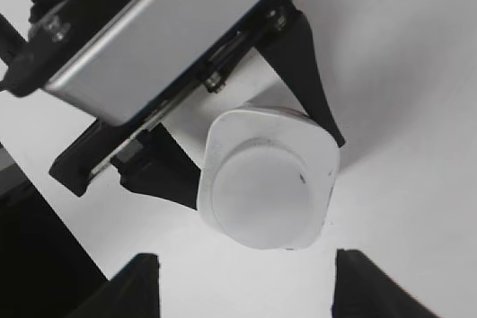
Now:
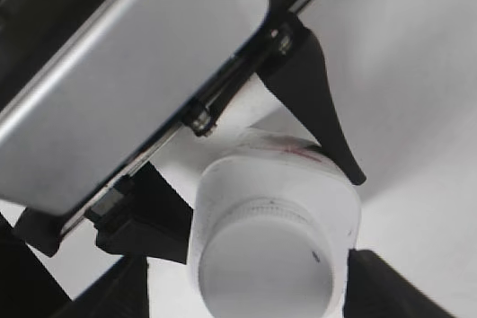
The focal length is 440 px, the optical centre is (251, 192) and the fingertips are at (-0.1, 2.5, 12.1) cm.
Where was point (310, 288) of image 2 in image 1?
[298, 203]
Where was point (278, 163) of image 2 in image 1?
[275, 115]
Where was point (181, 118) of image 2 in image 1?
[198, 75]
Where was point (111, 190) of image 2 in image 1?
[133, 141]
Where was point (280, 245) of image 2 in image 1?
[277, 170]
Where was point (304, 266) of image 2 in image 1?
[295, 186]
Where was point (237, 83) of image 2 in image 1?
[241, 53]
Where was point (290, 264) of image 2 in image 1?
[283, 185]
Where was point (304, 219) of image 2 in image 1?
[294, 154]
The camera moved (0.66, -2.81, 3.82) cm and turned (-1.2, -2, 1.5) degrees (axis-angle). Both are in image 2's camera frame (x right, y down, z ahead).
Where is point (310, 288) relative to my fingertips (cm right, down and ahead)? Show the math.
Same point in image 1: (298, 203)
Lens distortion: small
With the camera's turn undone = (298, 203) rotated by (1.2, 2, -1.5) degrees = (314, 192)
Parallax in y = 192 − 288 = -96 px
Pixels from centre = 192 − 192 = 0 px
Depth = (focal length × move down − pixels from centre × move ahead) ÷ parallax = (440 × (-2.81) − 0 × 3.82) ÷ (-96) = (-1236.4 − 0) ÷ (-96) = -1236.4 ÷ (-96) = 12.9 cm
Right of the camera = (x − centre x) × depth ÷ focal length = (310 − 251) × 12.9 ÷ 440 = 1.7 cm
Down from the camera = (y − centre y) × depth ÷ focal length = (288 − 192) × 12.9 ÷ 440 = 2.8 cm
Offset = (right, down, depth) − fingertips = (1.7, 2.8, 12.9) − (-0.1, 2.5, 12.1) = (1.8, 0.3, 0.8) cm
Between the fingers? maybe
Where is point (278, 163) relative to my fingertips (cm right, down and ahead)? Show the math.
Same point in image 1: (275, 115)
Lens distortion: small
With the camera's turn undone = (275, 115) rotated by (1.2, 2, -1.5) degrees = (288, 104)
Parallax in y = 104 − 163 = -59 px
Pixels from centre = 104 − 192 = -88 px
Depth = (focal length × move down − pixels from centre × move ahead) ÷ parallax = (440 × (-2.81) − (-88) × 3.82) ÷ (-59) = (-1236.4 − (-336.16)) ÷ (-59) = -900.24 ÷ (-59) = 15.3 cm
Right of the camera = (x − centre x) × depth ÷ focal length = (278 − 251) × 15.3 ÷ 440 = 0.9 cm
Down from the camera = (y − centre y) × depth ÷ focal length = (163 − 192) × 15.3 ÷ 440 = -1.0 cm
Offset = (right, down, depth) − fingertips = (0.9, -1.0, 15.3) − (-0.1, 2.5, 12.1) = (1.0, -3.5, 3.2) cm
Between the fingers? no
